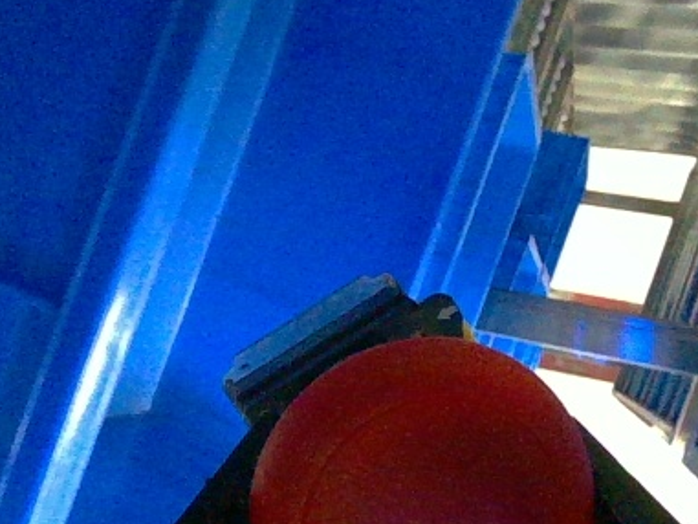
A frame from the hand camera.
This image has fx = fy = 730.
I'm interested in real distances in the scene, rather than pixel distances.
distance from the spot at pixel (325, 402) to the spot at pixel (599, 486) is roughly 0.031 m
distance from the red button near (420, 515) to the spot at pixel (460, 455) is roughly 0.007 m
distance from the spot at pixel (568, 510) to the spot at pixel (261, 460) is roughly 0.033 m
